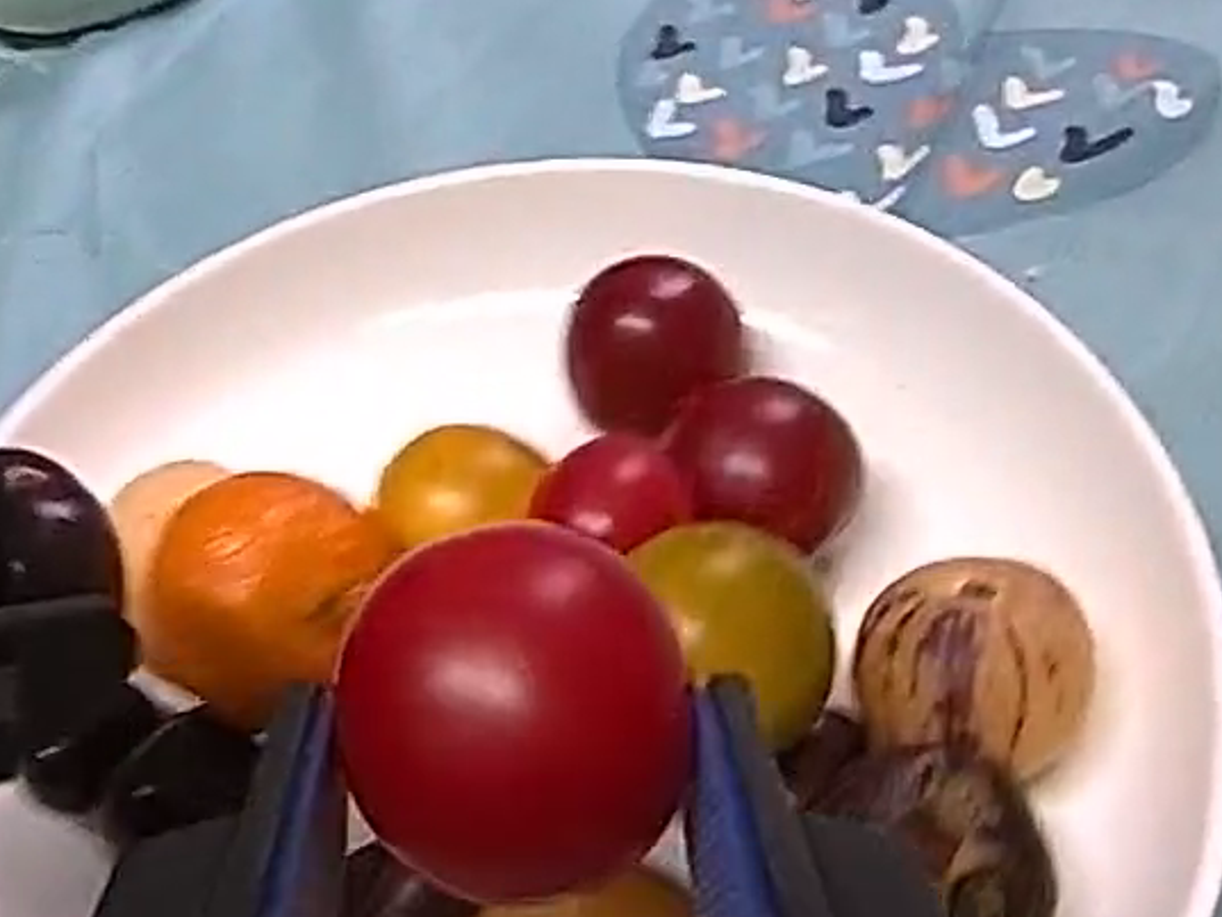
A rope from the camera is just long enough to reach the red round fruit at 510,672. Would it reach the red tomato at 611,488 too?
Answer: no
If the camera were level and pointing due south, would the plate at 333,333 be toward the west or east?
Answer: east
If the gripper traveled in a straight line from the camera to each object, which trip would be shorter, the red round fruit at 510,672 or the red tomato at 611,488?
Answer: the red round fruit
